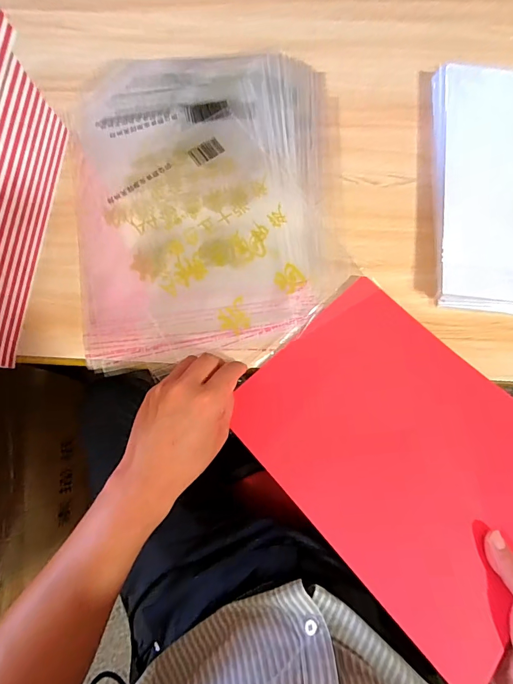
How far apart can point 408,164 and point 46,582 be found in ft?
1.782

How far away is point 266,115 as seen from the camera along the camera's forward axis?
0.462 metres

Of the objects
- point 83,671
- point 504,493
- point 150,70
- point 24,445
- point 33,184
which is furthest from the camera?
point 24,445

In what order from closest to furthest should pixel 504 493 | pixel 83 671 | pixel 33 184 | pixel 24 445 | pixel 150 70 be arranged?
pixel 83 671, pixel 504 493, pixel 33 184, pixel 150 70, pixel 24 445

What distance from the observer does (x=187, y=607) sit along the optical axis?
0.436 m

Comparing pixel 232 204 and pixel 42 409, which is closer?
pixel 232 204

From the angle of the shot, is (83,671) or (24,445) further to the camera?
(24,445)

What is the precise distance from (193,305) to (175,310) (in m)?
0.019

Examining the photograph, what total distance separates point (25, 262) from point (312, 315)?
1.018ft

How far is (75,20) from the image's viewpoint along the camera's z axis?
1.629 feet

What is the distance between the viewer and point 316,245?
42.1cm

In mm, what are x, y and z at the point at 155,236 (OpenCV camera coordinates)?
(-114, -119, 425)

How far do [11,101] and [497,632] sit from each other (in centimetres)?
62.8

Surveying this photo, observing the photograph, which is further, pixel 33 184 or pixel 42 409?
pixel 42 409

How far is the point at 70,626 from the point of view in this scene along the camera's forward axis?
0.277 metres

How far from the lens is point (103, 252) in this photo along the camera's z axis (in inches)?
16.62

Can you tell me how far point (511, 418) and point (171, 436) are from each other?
0.294 m

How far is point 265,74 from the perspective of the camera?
0.478 metres

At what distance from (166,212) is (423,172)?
303mm

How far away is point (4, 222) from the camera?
1.210 feet

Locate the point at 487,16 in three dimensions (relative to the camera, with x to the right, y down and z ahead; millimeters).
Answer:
(318, -448, 521)

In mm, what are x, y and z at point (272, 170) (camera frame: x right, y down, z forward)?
(19, -202, 445)

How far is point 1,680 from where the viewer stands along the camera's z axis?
0.831 feet
